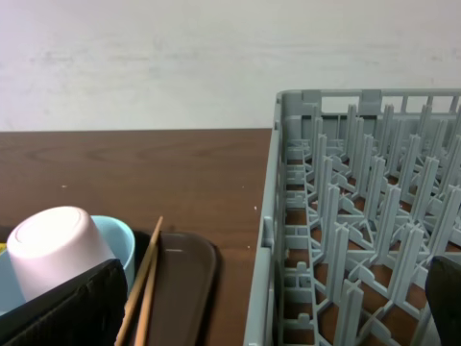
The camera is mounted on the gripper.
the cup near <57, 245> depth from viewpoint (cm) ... 22.8
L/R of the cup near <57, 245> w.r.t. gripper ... left
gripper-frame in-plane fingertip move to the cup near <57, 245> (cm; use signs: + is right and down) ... (-15.7, 7.3)
